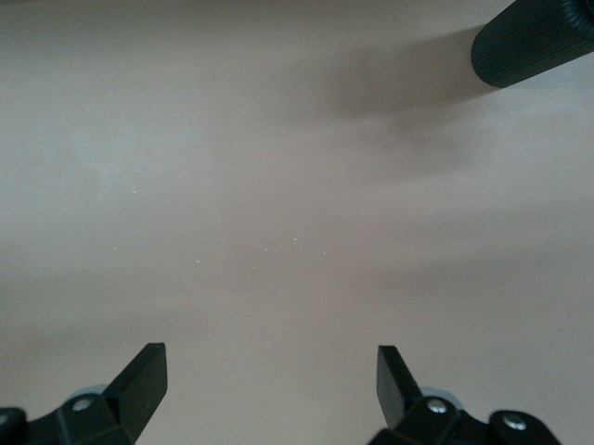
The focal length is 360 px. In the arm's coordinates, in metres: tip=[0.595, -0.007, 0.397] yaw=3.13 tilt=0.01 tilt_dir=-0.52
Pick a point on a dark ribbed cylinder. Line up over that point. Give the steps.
Dark ribbed cylinder: at (539, 34)
Where the gripper would land: (292, 234)
Error right in the image ≈ 0.266 m
Error up in the image ≈ 0.230 m
Image right, in the arm's axes = (cos(yaw), sin(yaw)) = (cos(3.13), sin(3.13)) = (-1.000, 0.012)
Image up, in the arm's axes = (-sin(yaw), cos(yaw)) = (-0.012, -1.000)
Move = error right × image right + error up × image up = 0.266 × (-1.000, 0.012) + 0.230 × (-0.012, -1.000) = (-0.269, -0.227) m
Goal = tip + move = (0.595, -0.007) + (-0.269, -0.227) = (0.326, -0.234) m
Length of the move = √((-0.269)² + (-0.227)²) = 0.352 m
Lined up already (within 0.02 m)? 0.352 ≥ 0.02, so no
